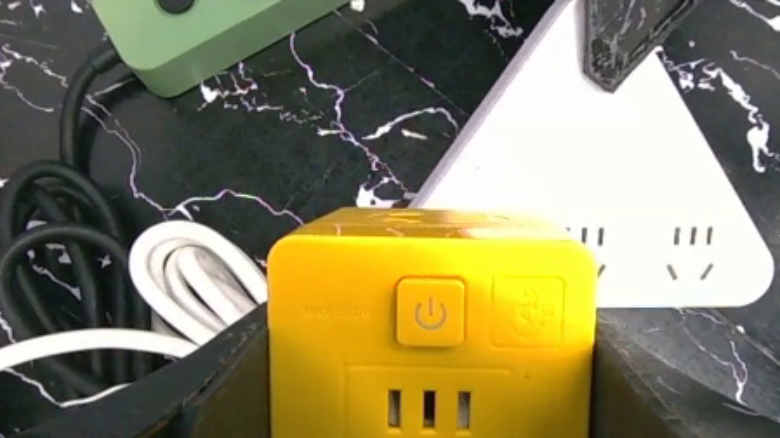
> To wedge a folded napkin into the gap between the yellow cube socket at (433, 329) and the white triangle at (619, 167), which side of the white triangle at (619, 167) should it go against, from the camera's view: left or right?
Left
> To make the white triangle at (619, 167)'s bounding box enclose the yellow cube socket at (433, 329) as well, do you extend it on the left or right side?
Left
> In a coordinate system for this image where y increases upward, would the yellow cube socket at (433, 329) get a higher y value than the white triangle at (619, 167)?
No
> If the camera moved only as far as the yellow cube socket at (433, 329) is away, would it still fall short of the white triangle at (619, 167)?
Yes
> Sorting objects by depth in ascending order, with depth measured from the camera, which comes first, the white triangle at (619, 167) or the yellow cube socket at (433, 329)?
The yellow cube socket
